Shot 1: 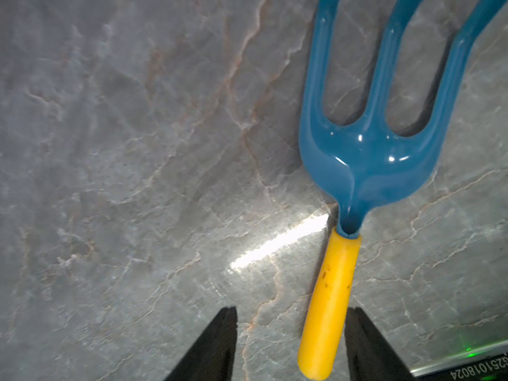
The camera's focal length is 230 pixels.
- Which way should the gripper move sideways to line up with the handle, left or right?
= right
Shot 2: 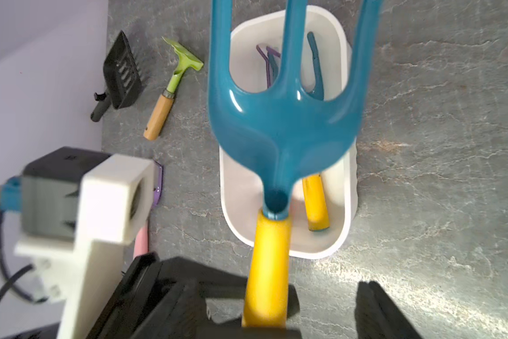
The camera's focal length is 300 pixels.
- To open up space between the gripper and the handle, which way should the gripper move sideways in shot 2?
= right
